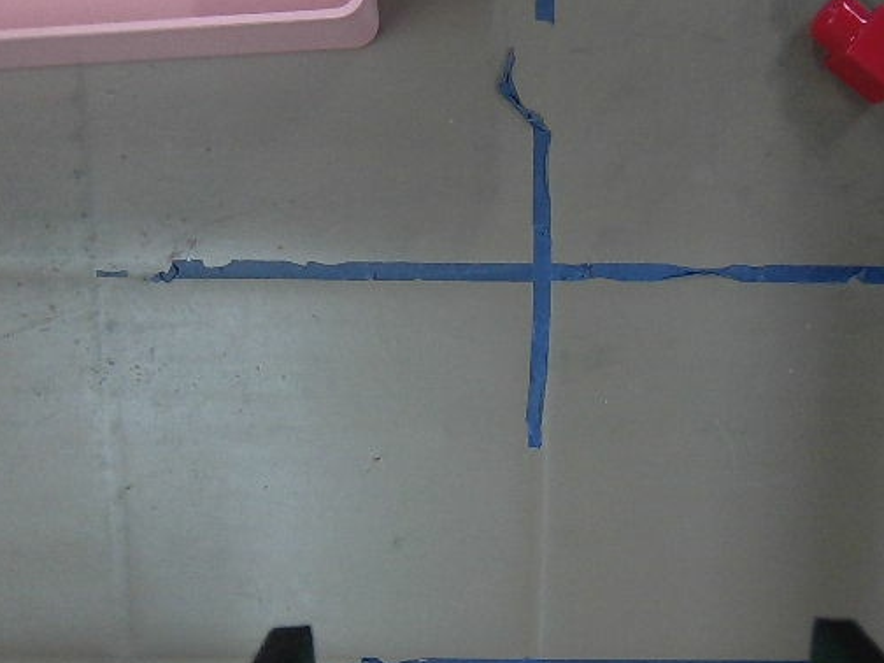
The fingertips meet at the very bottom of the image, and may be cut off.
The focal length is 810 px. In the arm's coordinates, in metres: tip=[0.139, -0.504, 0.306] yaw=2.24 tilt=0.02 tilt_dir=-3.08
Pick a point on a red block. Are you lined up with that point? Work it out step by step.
Red block: at (877, 53)
Where the gripper would land: (517, 404)
Gap right in the picture ~ 0.184 m
Gap up in the picture ~ 0.182 m
Picture right, in the arm's axes = (cos(yaw), sin(yaw)) = (cos(2.24), sin(2.24)) = (-0.620, 0.784)
Picture up, in the arm's axes = (-sin(yaw), cos(yaw)) = (-0.784, -0.620)
Move = gap right * picture right + gap up * picture up = 0.184 * (-0.620, 0.784) + 0.182 * (-0.784, -0.620) = (-0.257, 0.031) m
Goal = tip + move = (0.139, -0.504) + (-0.257, 0.031) = (-0.118, -0.473) m
Distance to move = sqrt((-0.257)**2 + 0.031**2) = 0.259 m
Lined up (within 0.02 m)? 0.259 >= 0.02, so no
